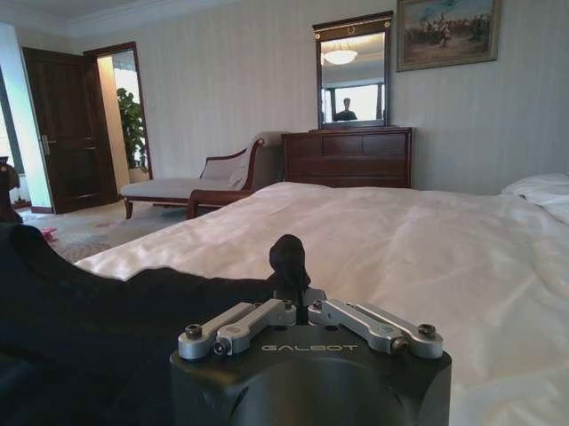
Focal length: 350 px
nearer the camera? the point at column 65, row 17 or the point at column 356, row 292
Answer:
The point at column 356, row 292
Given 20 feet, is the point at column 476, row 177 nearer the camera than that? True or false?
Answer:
True
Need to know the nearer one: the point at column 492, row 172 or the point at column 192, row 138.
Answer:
The point at column 492, row 172
